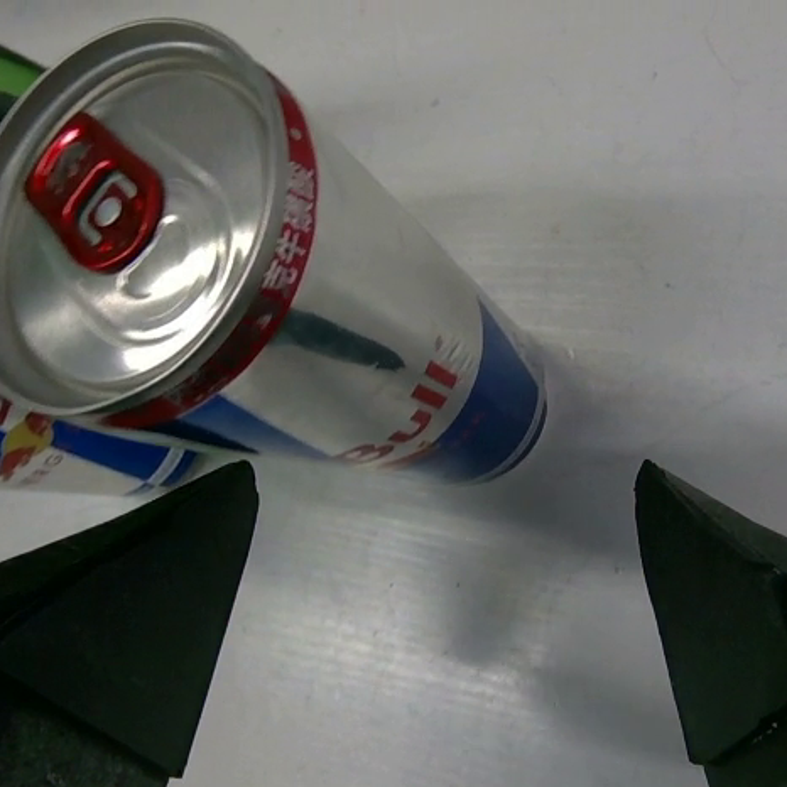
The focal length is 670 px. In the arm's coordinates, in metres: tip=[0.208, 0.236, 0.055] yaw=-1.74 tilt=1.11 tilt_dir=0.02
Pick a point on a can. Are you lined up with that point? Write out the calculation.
Can: at (184, 262)
Spot straight below the gripper: (442, 484)
Offset right in the image ≈ 0.004 m
Offset up in the image ≈ 0.020 m
Image right, in the arm's axes = (cos(yaw), sin(yaw)) = (cos(-1.74), sin(-1.74)) = (-0.168, -0.986)
Image up, in the arm's axes = (-sin(yaw), cos(yaw)) = (0.986, -0.168)
Move = offset right × image right + offset up × image up = 0.004 × (-0.168, -0.986) + 0.020 × (0.986, -0.168) = (0.019, -0.007) m
Target = tip + move = (0.208, 0.236) + (0.019, -0.007) = (0.227, 0.229) m
Length of the move = √(0.019² + (-0.007)²) = 0.02025 m
Lined up (within 0.02 m)? 0.02025 ≥ 0.02, so no
